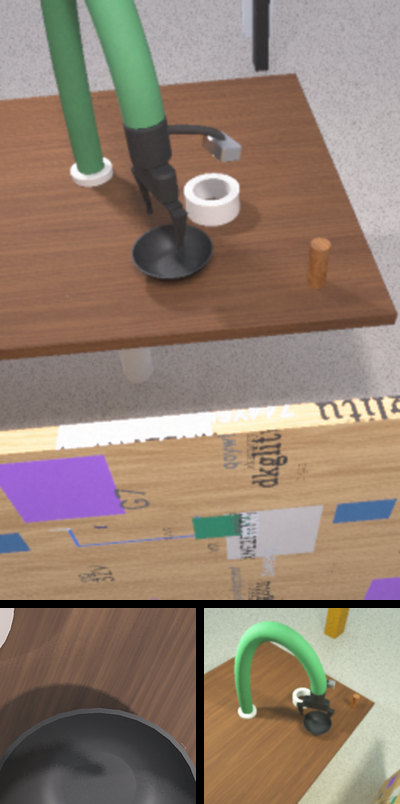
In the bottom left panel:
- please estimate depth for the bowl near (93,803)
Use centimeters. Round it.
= 21
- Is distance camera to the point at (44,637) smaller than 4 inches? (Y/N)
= N
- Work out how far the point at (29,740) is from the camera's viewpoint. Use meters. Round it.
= 0.17
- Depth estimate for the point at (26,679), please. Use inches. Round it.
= 8
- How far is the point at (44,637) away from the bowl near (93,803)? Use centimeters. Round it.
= 14
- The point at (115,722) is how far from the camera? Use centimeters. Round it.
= 18
